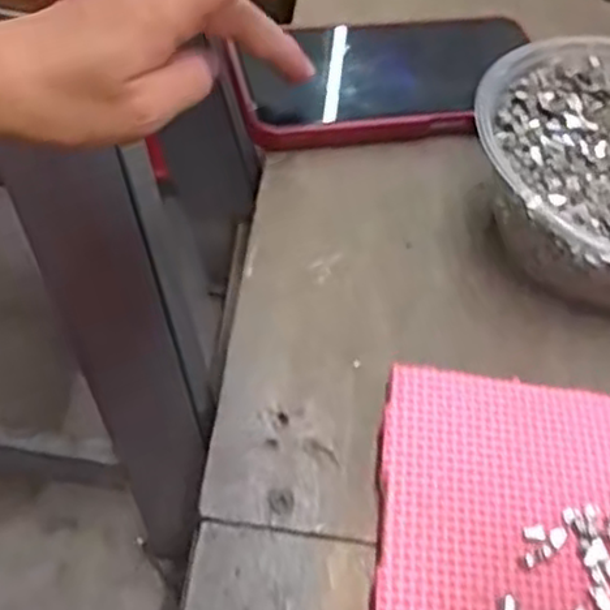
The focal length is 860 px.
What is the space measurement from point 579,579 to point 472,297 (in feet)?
0.428

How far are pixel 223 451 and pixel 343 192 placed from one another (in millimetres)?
143

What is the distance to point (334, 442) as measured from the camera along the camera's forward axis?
32.1 cm

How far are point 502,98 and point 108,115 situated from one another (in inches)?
6.63

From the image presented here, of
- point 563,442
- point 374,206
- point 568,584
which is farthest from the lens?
point 374,206

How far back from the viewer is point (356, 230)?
38.5 centimetres

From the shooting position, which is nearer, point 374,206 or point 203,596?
point 203,596

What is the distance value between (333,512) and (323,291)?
9.8 centimetres

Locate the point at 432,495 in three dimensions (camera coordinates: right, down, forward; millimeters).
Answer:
(43, 65, 297)

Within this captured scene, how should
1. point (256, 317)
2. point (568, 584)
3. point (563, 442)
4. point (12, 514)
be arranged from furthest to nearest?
point (12, 514) > point (256, 317) > point (563, 442) > point (568, 584)

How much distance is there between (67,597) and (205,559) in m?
0.744

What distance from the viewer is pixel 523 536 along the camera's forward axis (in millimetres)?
290

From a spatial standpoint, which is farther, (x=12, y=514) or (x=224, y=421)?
(x=12, y=514)

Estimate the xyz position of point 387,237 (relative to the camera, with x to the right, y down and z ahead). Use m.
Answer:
(0.037, -0.030, 0.384)

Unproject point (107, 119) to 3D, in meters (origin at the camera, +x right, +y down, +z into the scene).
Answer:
(-0.079, -0.074, 0.342)

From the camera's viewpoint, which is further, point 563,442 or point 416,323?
point 416,323

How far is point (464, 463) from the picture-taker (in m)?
0.306

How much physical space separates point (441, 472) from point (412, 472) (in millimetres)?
10

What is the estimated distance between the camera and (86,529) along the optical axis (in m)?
1.005

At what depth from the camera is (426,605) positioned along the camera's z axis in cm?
27.5

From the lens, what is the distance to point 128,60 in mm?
333

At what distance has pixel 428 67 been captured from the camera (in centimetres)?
45.7

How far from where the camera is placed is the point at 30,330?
45.88 inches
